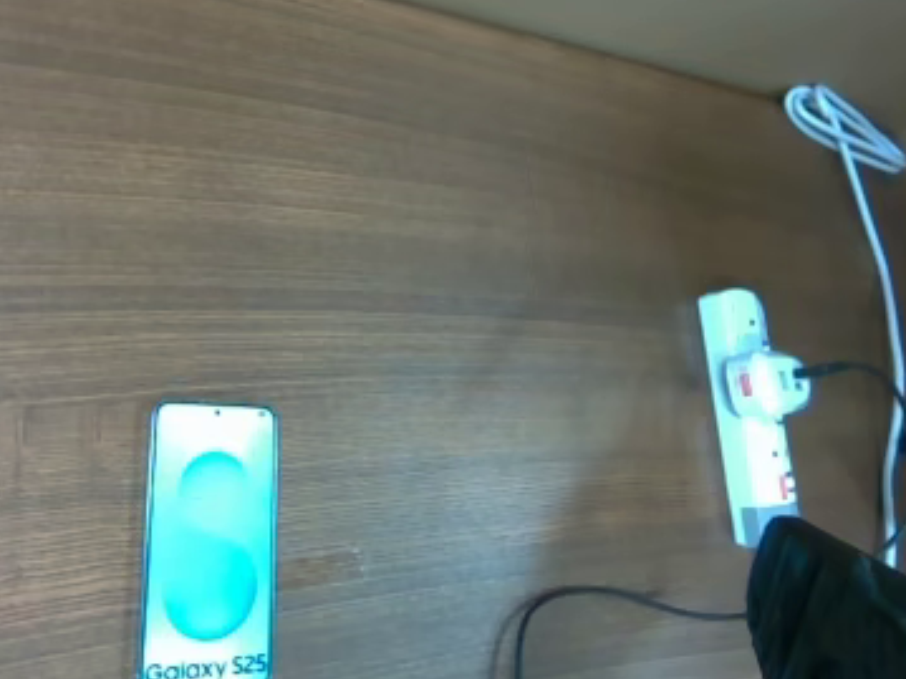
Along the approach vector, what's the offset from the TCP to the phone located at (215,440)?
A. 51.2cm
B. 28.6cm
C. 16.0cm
B. 28.6cm
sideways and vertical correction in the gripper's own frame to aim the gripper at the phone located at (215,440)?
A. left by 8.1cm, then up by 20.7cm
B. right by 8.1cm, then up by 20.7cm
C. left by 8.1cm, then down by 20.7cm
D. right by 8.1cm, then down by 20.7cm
C. left by 8.1cm, then down by 20.7cm
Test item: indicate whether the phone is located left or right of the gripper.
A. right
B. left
B. left
